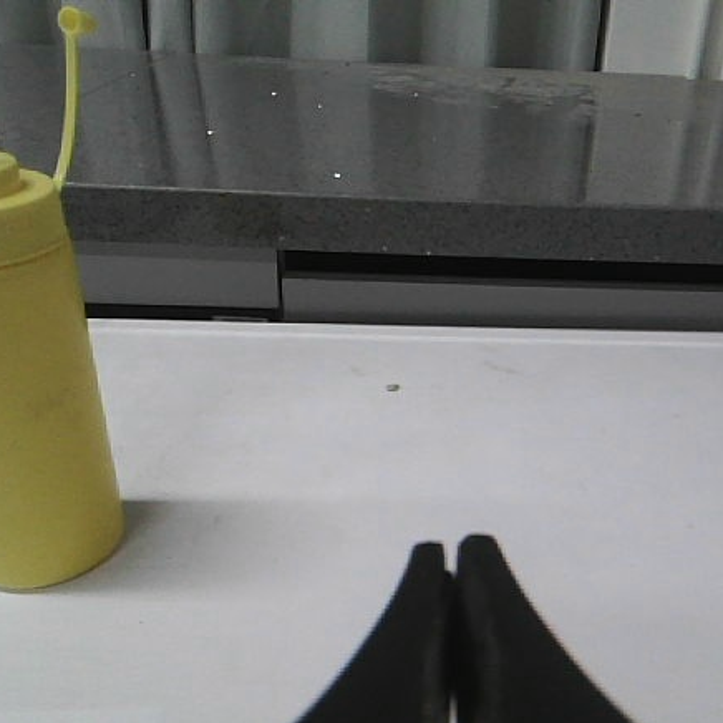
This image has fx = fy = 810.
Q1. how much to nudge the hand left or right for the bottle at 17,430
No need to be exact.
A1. 17cm to the left

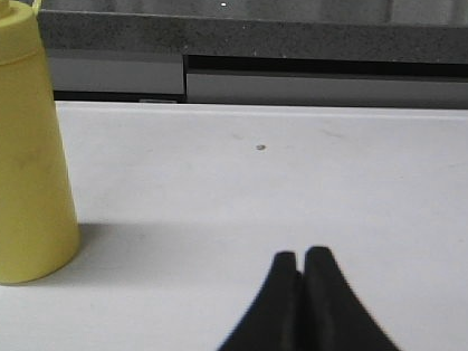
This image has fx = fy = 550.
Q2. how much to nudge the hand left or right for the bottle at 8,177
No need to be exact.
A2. 17cm to the left

